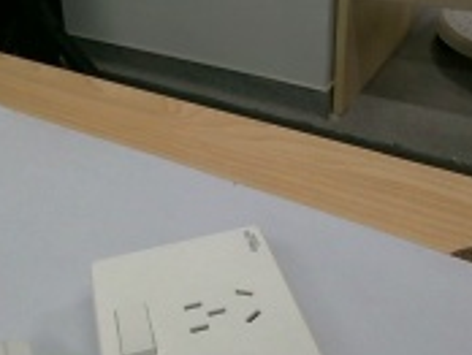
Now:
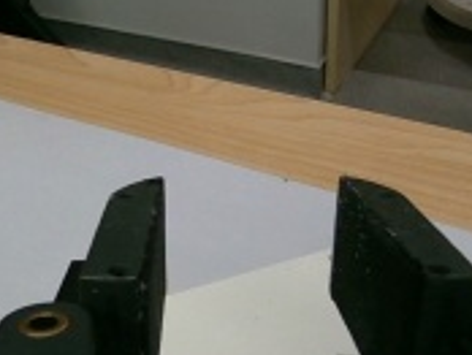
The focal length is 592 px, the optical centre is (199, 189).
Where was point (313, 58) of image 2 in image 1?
[321, 82]
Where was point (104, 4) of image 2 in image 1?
[129, 25]
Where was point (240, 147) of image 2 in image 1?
[211, 160]
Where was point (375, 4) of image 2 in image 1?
[384, 32]
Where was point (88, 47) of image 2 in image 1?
[113, 64]
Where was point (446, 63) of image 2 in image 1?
[450, 90]
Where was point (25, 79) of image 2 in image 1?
[52, 101]
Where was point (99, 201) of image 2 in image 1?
[100, 194]
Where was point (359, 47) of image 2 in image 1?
[367, 72]
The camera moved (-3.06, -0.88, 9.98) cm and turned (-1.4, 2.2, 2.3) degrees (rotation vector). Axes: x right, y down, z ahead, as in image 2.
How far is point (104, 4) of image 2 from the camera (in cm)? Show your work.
Match in image 1: (129, 25)
Lens distortion: small
Without the rotation = (129, 25) rotated by (1.4, -2.2, -2.3) degrees = (98, 12)
Shift in y = 12 - 4 = 8 px, too small to triangulate
Depth by eye: about 167.2 cm
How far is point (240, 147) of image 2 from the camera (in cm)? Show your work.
Match in image 1: (211, 160)
Lens distortion: small
Without the rotation = (211, 160) rotated by (1.4, -2.2, -2.3) degrees = (187, 145)
Shift in x = 187 - 240 = -53 px
Pixels from centre = 187 - 199 = -12 px
Depth = (focal length * move right - pixels from centre * move ahead) / shift = (592 * (-3.06) - (-12) * 9.98) / (-53) = (-1811.52 - (-119.76)) / (-53) = -1691.76 / (-53) = 31.9 cm
